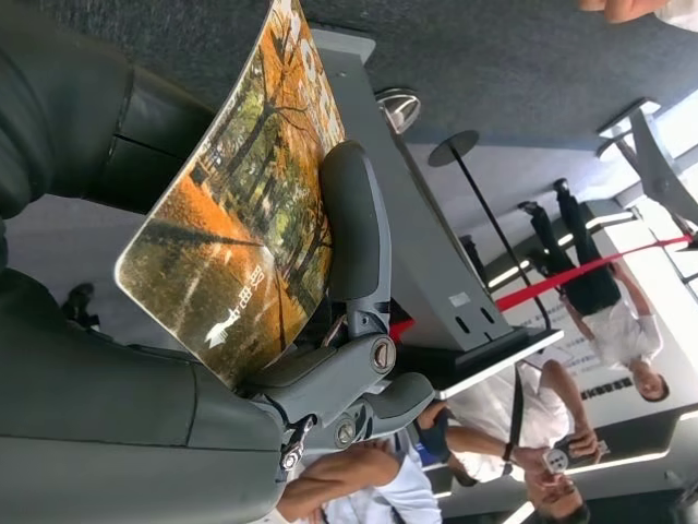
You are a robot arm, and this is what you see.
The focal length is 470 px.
nearest to cam (the surface at column 440, row 91|the surface at column 452, row 128)	the surface at column 440, row 91
nearest to cam (the surface at column 365, row 124|the surface at column 509, row 61)	the surface at column 365, row 124
nearest to cam (the surface at column 501, row 124|the surface at column 563, row 433)	the surface at column 563, row 433
the surface at column 642, row 211 camera distance	5.52 meters
distance between the surface at column 440, row 91 and the surface at column 563, row 433	1.44 meters
straight-line distance the surface at column 501, row 124 to the surface at column 509, row 61	0.57 meters
straight-line distance the surface at column 365, row 124 to the surface at column 452, row 128	1.05 meters
